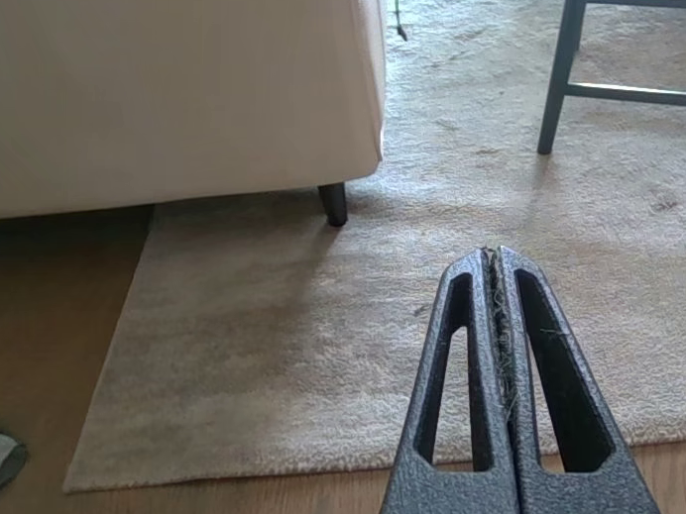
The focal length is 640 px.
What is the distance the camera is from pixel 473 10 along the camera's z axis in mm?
1534

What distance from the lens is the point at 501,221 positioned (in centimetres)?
103.7

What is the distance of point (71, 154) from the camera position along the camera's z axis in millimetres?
950

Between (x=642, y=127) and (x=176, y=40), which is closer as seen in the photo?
(x=176, y=40)

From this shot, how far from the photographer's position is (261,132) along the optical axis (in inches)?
35.63

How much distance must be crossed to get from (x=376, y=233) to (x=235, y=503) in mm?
479

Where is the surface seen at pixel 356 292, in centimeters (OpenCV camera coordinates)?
(2.3, 5.6, 99.1)

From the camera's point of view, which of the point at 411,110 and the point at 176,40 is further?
the point at 411,110

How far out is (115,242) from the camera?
1186mm

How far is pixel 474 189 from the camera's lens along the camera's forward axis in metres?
1.103

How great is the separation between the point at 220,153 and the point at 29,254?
0.488 metres

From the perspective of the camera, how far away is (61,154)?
951 mm

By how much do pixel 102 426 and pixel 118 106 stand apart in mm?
430

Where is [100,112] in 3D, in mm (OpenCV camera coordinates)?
(-310, -186, 898)

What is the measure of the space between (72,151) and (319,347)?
431mm

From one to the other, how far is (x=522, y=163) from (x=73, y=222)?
82.0 cm

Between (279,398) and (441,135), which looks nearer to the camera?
(279,398)

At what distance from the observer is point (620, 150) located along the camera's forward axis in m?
1.103

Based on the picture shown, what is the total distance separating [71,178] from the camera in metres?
0.983

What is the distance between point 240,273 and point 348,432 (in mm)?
355

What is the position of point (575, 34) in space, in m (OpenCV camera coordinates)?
(0.367, -0.353, 0.984)

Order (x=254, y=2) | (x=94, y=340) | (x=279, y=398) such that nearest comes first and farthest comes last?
(x=254, y=2) → (x=279, y=398) → (x=94, y=340)

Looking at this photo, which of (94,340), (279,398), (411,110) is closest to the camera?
(279,398)
